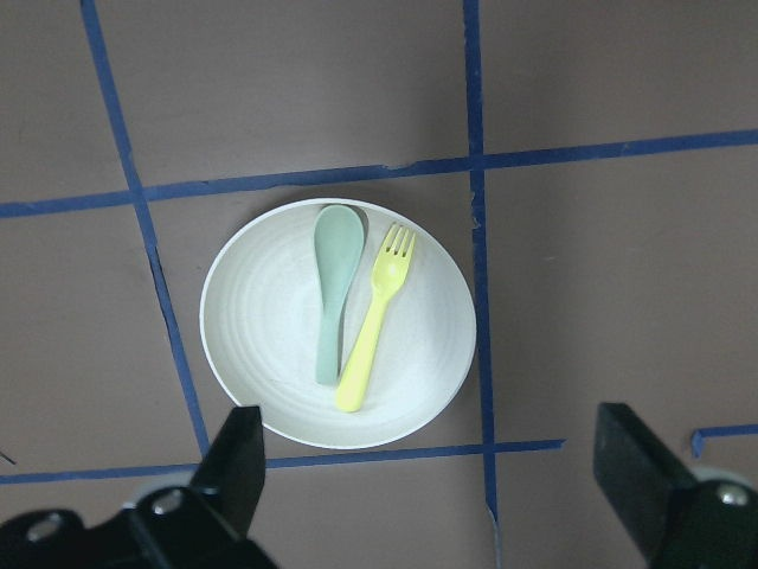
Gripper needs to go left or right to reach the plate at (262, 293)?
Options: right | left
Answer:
left
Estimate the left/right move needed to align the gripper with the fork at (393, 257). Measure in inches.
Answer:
0.5 in left
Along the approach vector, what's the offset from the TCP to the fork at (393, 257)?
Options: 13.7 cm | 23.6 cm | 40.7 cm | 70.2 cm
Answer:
23.6 cm
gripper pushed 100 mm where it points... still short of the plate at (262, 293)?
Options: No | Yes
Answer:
Yes
